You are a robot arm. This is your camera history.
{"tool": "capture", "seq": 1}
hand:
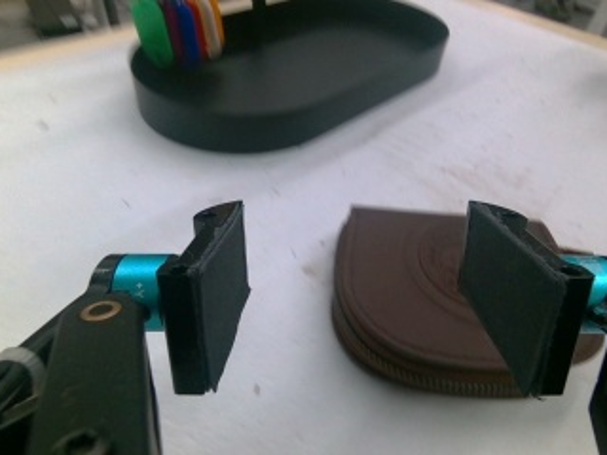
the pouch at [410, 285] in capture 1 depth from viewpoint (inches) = 6.6
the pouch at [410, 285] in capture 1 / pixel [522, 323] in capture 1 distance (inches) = 3.5
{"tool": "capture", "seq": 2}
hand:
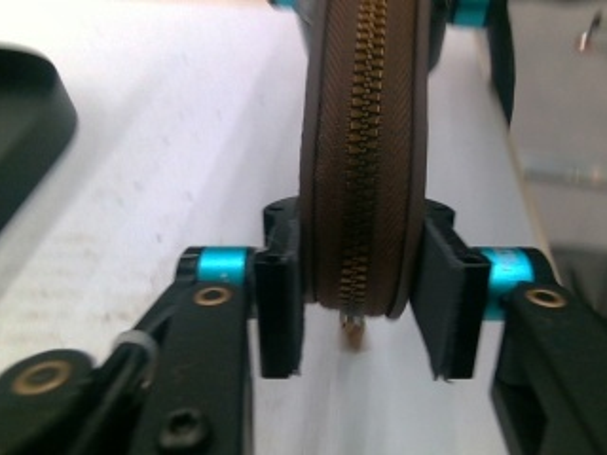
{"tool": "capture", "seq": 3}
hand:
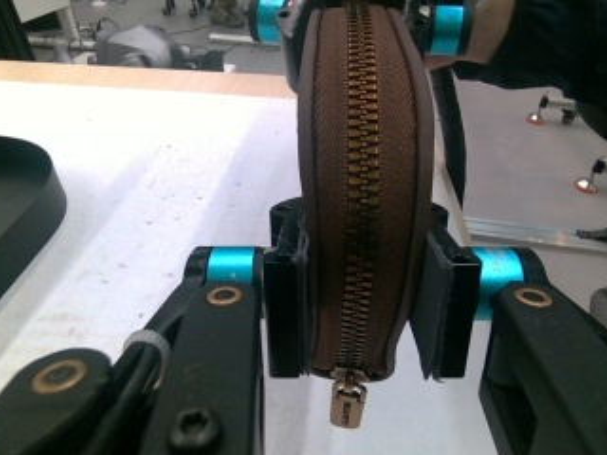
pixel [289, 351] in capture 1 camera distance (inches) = 6.8
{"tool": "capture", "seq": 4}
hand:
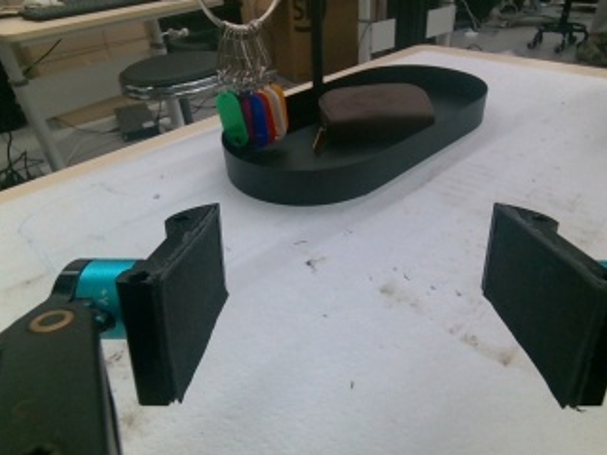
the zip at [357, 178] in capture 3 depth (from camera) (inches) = 3.3
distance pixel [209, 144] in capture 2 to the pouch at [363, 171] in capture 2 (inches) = 7.9
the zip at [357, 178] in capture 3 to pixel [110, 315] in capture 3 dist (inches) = 8.0
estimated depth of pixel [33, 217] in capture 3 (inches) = 10.4
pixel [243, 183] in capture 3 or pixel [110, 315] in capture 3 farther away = pixel [243, 183] in capture 3
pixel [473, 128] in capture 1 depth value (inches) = 12.2
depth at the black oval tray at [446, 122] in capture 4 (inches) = 14.0
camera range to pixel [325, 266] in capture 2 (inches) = 3.7
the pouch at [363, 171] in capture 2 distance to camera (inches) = 3.4
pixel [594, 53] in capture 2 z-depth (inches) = 63.5
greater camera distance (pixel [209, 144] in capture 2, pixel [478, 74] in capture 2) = pixel [478, 74] in capture 2
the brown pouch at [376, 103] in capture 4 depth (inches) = 15.6
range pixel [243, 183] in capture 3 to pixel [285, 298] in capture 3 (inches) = 10.3
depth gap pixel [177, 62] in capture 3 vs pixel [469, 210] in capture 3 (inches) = 19.0
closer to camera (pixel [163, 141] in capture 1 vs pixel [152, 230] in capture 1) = pixel [152, 230] in capture 1
